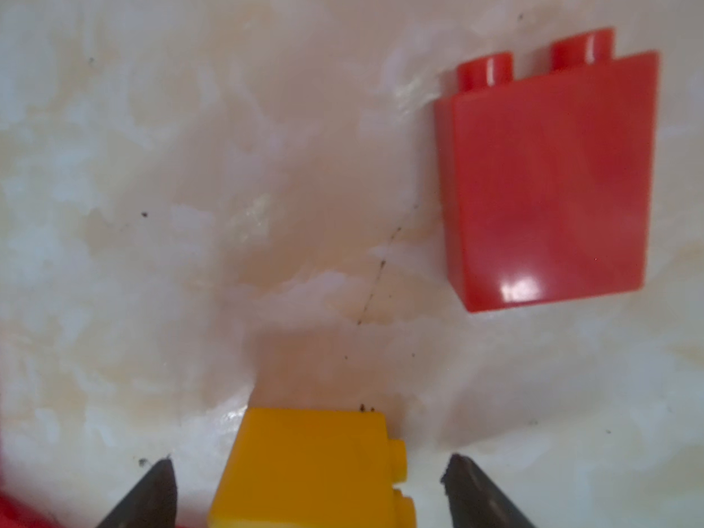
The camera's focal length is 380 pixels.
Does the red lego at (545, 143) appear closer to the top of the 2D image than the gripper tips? yes
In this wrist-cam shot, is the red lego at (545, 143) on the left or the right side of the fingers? right
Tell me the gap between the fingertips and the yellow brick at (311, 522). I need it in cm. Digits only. 2.0
